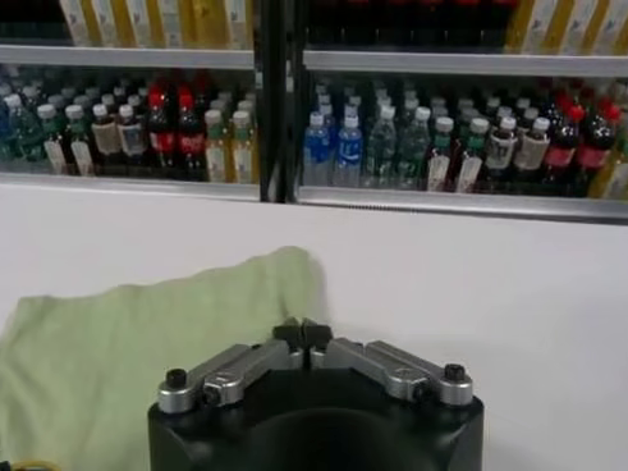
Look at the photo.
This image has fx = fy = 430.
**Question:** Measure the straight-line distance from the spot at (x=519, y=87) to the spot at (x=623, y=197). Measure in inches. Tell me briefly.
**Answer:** approx 14.7 inches

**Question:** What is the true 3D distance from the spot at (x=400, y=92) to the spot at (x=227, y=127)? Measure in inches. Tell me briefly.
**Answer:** I'd say 18.1 inches.

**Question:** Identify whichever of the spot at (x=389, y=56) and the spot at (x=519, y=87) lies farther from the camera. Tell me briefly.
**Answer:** The spot at (x=519, y=87) is the more distant one.

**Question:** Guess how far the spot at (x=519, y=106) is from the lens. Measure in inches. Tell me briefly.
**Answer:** The camera is 42.0 inches from the spot at (x=519, y=106).

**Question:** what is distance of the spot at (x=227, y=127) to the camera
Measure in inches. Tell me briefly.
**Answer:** 41.6 inches.

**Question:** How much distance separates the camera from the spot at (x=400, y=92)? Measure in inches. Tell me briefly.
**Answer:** 44.1 inches, roughly.

